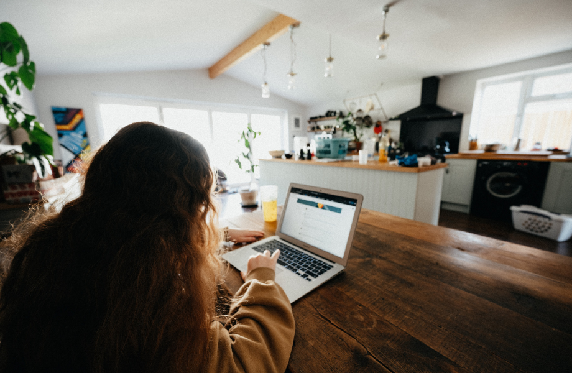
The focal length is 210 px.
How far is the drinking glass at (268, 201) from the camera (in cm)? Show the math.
Edge pixels: (268, 185), (268, 222)
Real span: about 18.7 cm
Span in the image = 222 - 185 = 37 px
Depth = focal length * real span / span in the image = 210 * 18.7 / 37 = 106.1 cm
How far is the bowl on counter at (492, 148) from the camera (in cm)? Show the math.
Edge pixels: (484, 147), (500, 147)
Real span: about 24.7 cm
Span in the image = 500 - 484 = 16 px
Depth = focal length * real span / span in the image = 210 * 24.7 / 16 = 324.2 cm
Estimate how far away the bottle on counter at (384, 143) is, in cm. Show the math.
Edge pixels: (384, 129), (383, 162)
Real span: about 35.0 cm
Span in the image = sqrt((384 - 383)^2 + (162 - 129)^2) = 33 px
Depth = focal length * real span / span in the image = 210 * 35.0 / 33 = 222.7 cm
